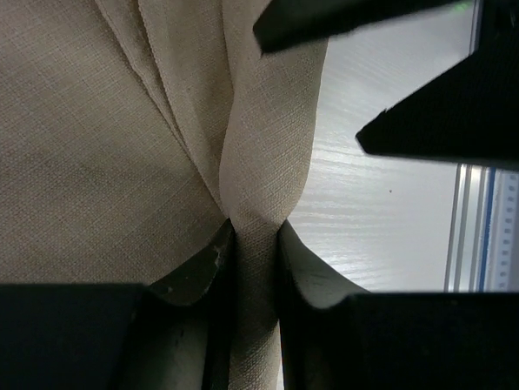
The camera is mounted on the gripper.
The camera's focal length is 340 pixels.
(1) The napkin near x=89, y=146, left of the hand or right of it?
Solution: left
